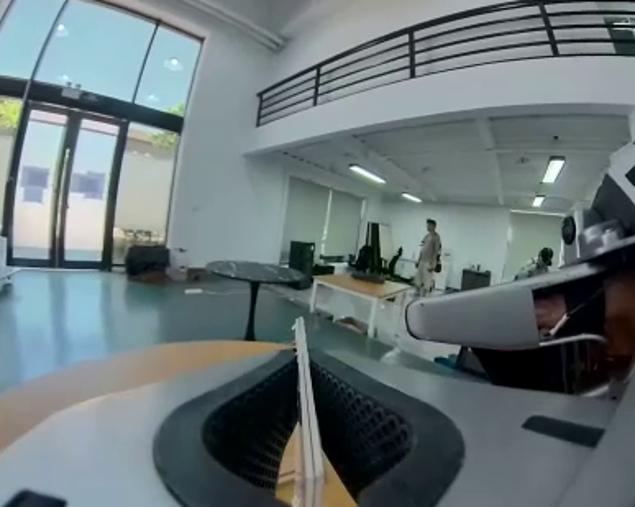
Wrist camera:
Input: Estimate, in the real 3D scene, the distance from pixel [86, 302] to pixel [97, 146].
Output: 2.20 metres
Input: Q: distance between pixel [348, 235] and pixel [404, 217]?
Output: 1.56 metres
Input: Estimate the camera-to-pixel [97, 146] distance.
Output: 2.50 metres
